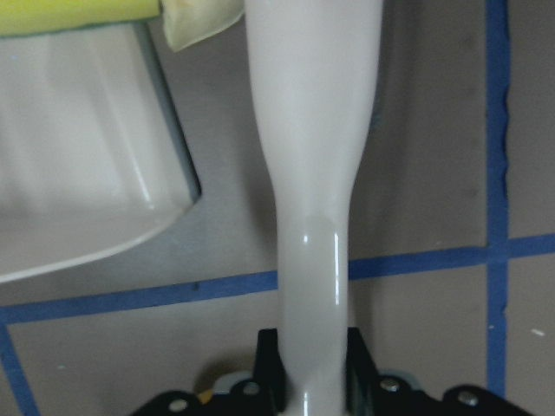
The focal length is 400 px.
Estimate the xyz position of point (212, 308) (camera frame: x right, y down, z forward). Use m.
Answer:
(-0.033, 0.048, 0.188)

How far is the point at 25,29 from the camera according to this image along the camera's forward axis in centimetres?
14.0

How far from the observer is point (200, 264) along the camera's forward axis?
0.598 ft

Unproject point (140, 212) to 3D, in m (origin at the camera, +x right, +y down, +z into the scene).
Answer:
(-0.061, 0.003, 0.171)

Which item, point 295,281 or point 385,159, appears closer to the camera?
point 295,281

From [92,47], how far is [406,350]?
0.192m

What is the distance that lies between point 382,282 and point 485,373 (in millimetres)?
75

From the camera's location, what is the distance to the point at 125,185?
0.550ft

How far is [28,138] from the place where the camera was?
0.531ft

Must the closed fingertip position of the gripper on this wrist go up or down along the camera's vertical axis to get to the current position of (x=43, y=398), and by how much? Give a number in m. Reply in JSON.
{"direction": "down", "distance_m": 0.038}

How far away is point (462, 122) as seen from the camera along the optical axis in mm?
166

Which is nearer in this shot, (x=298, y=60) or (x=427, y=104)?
(x=298, y=60)

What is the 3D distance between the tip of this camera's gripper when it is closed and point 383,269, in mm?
53

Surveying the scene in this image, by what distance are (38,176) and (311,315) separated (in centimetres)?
12.7

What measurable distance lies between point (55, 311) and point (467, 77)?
209mm

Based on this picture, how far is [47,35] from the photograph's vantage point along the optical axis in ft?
0.495

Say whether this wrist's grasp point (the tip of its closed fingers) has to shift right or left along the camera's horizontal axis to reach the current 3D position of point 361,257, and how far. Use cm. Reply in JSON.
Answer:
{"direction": "right", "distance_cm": 2.5}

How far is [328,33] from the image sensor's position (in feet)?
0.369

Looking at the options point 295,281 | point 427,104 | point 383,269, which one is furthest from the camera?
point 383,269

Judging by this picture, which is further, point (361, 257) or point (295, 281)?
point (361, 257)

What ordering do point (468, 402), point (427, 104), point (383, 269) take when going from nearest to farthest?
point (468, 402) → point (427, 104) → point (383, 269)

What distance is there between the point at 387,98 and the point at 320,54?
0.059m

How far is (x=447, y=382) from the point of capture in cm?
20.2

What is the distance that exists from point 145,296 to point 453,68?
167 millimetres

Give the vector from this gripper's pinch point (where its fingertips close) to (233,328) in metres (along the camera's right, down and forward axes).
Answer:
(-0.034, -0.001, 0.032)

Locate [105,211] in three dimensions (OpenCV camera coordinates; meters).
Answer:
(-0.076, 0.002, 0.171)

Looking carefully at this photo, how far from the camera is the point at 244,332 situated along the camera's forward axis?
0.631 feet
